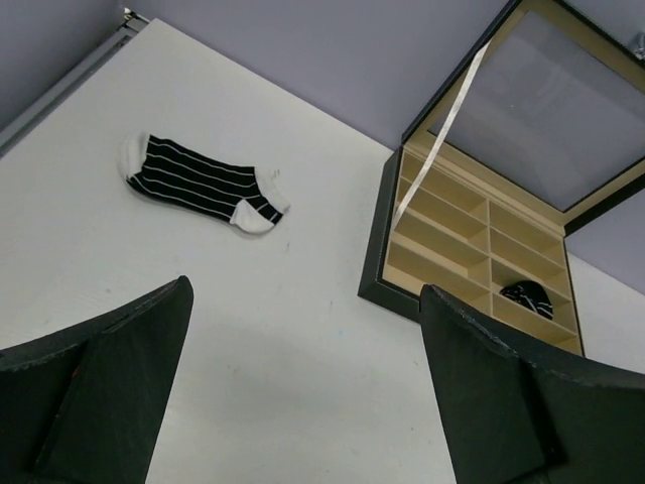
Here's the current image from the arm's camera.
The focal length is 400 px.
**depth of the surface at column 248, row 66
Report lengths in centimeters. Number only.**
59.9

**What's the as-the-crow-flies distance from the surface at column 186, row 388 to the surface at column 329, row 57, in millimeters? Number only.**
467

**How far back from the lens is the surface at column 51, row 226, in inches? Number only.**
14.7

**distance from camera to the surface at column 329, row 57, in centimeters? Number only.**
56.2

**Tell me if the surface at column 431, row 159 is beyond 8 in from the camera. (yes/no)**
Yes.

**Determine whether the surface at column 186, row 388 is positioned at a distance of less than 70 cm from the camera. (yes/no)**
Yes.

